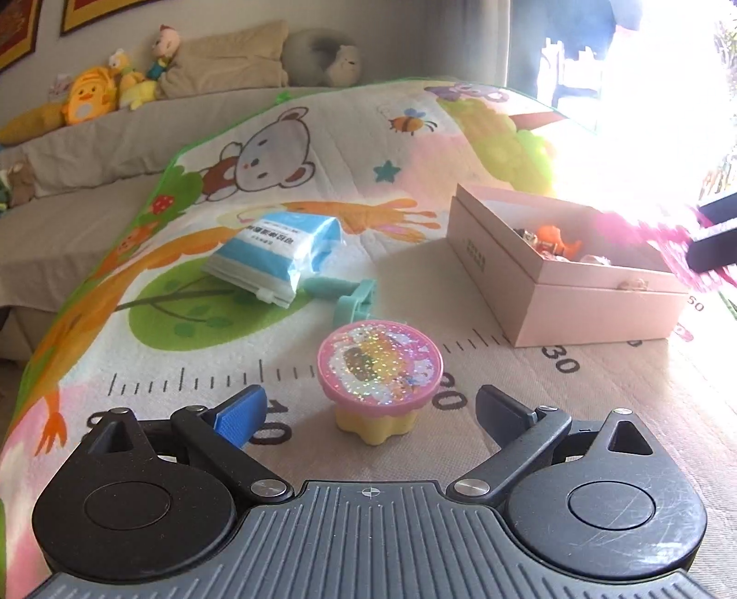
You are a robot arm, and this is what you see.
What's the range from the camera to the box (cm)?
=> Roughly 20.9 centimeters from the viewpoint.
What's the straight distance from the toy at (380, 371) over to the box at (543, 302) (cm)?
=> I'd say 13.6 centimeters.
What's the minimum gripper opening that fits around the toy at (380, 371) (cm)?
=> 4.9 centimeters wide.
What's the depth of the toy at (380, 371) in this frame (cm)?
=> Maybe 13.6 centimeters.
